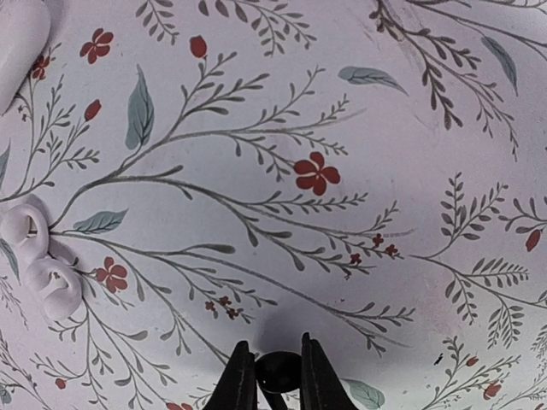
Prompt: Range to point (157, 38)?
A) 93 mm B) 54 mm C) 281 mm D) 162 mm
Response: A) 93 mm

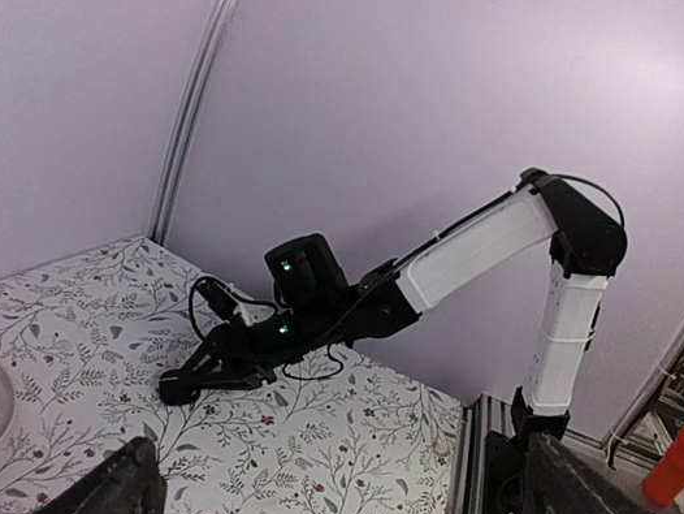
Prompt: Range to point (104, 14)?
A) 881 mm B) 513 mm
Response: B) 513 mm

